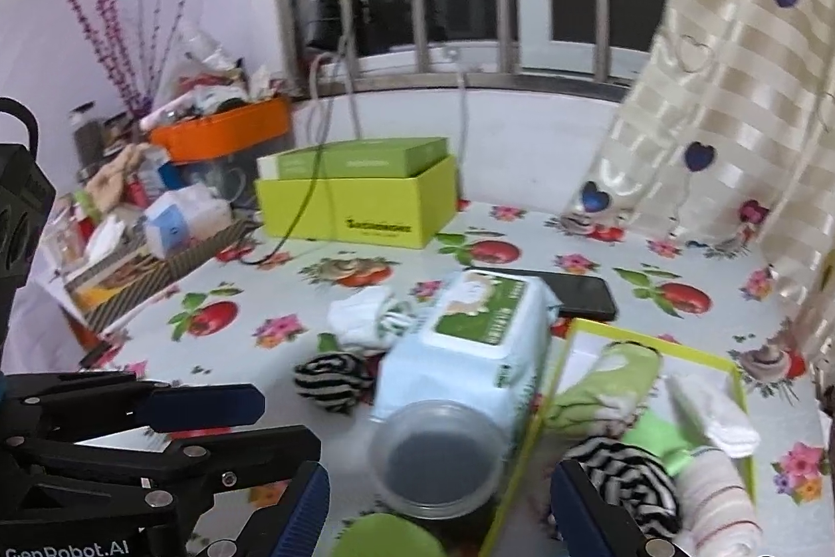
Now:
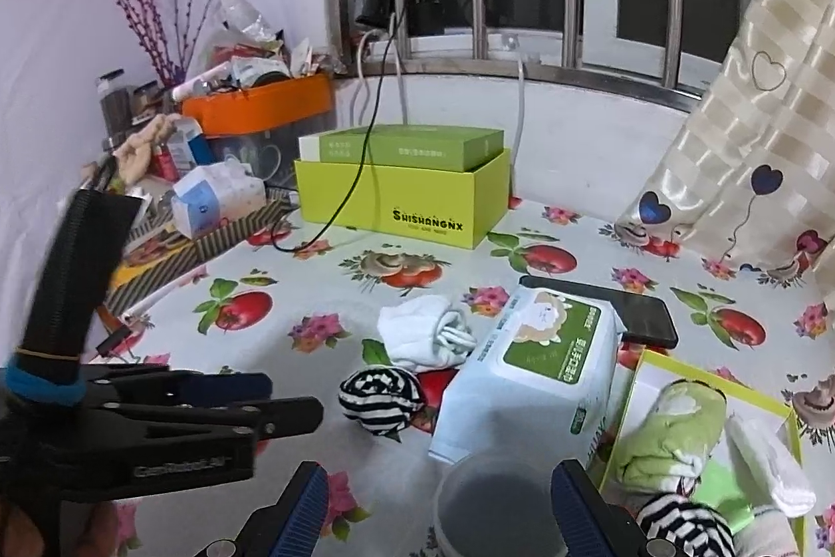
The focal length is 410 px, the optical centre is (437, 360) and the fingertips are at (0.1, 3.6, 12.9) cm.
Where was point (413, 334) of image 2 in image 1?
[358, 321]
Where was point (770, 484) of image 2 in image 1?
[705, 424]
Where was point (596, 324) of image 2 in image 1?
[521, 295]
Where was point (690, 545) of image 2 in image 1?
[618, 480]
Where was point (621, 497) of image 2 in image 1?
[555, 447]
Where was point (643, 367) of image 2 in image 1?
[578, 335]
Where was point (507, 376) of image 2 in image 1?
[436, 344]
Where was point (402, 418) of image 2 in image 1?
[351, 394]
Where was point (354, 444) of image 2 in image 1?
[310, 421]
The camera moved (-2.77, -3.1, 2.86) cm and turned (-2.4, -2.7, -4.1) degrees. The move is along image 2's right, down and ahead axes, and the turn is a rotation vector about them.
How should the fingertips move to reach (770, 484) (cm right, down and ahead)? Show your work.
Match in image 1: (705, 424)
Lens distortion: too large to triangulate
Estimated depth: about 17.8 cm
Right of the camera: about 20.1 cm
Down from the camera: about 7.5 cm
Offset = (right, down, depth) - fingertips = (20.1, 7.5, 17.8) - (0.1, 3.6, 12.9) = (20.0, 3.9, 4.9) cm
Between the fingers? no
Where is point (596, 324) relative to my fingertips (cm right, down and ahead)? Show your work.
Match in image 1: (521, 295)
Lens distortion: too large to triangulate
Estimated depth: about 26.4 cm
Right of the camera: about 10.8 cm
Down from the camera: about -2.5 cm
Offset = (right, down, depth) - fingertips = (10.8, -2.5, 26.4) - (0.1, 3.6, 12.9) = (10.7, -6.1, 13.5) cm
Between the fingers? no
